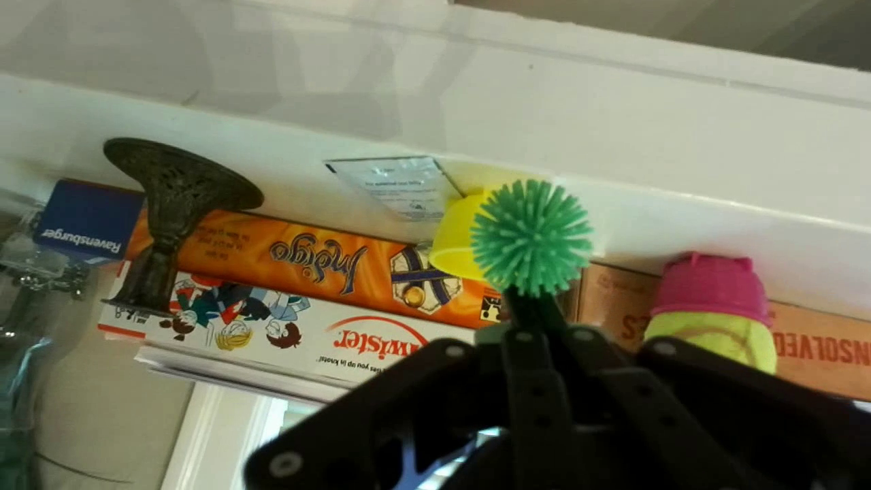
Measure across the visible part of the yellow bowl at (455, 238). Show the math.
Actual size: about 4.3 cm
Edges: (458, 277), (461, 199)
Size in pixels = sqrt((461 - 458)^2 + (277 - 199)^2) = 78 px
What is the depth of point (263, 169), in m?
0.281
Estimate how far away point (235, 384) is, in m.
0.332
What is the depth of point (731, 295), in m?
0.258
